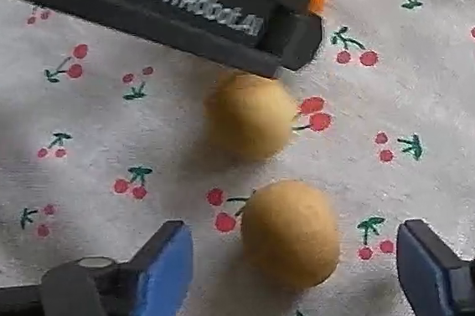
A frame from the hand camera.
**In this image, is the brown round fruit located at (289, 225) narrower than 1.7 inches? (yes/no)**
Yes

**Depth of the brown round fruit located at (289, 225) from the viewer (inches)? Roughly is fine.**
Approx. 5 inches

